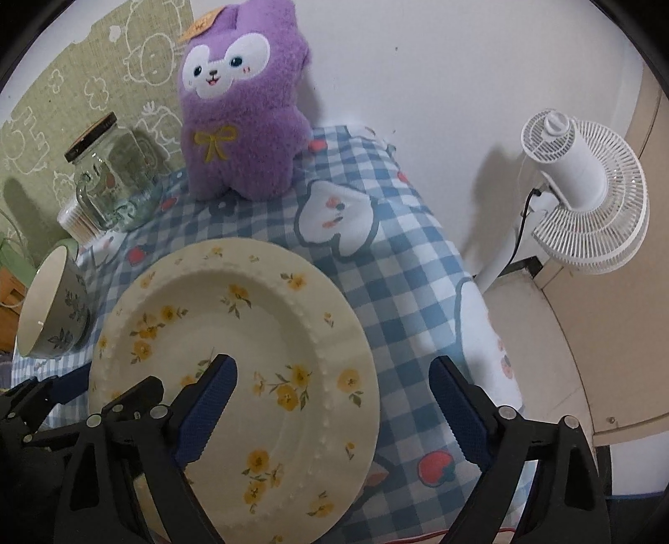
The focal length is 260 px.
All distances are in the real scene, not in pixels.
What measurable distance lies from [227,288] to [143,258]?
0.454 feet

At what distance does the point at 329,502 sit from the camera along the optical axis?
8.6cm

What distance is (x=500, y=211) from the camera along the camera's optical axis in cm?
54.9

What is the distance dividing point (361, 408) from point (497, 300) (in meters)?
1.042

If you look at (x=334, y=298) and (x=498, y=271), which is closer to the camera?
(x=334, y=298)

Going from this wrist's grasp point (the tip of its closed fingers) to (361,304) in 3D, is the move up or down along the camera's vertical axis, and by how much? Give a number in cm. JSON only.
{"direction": "up", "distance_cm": 2.6}

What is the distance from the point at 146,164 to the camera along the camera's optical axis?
217 mm

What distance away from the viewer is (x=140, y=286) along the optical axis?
156 millimetres

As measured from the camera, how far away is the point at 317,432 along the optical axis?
107mm

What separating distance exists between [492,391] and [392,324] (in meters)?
0.080

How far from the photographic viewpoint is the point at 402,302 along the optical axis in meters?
0.164

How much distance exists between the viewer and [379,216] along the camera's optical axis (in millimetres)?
193

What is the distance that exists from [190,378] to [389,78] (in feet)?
1.275

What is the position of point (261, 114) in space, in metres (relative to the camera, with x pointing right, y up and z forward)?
(-0.057, 0.140, 0.169)

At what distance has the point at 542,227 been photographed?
0.322 metres

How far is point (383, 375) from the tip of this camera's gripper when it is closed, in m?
0.036

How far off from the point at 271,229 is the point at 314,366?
4.89 inches

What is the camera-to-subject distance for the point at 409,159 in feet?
1.227

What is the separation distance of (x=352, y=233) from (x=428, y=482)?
6.96 inches

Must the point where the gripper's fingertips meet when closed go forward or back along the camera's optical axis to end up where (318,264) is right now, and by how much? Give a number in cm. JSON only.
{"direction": "forward", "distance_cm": 5.2}

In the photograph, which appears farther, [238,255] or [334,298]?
[238,255]

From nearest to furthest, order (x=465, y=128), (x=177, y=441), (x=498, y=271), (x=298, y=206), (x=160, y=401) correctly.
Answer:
1. (x=177, y=441)
2. (x=160, y=401)
3. (x=298, y=206)
4. (x=465, y=128)
5. (x=498, y=271)

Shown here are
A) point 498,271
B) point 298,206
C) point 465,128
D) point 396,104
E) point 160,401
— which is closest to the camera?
point 160,401

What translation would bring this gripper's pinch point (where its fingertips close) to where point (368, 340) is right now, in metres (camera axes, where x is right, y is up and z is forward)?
(0.022, 0.004, 0.026)

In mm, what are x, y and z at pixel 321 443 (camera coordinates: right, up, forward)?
(-5, -71, 102)

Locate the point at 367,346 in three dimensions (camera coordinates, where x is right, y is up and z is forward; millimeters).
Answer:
(17, -28, 121)

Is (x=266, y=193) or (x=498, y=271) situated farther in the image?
(x=498, y=271)
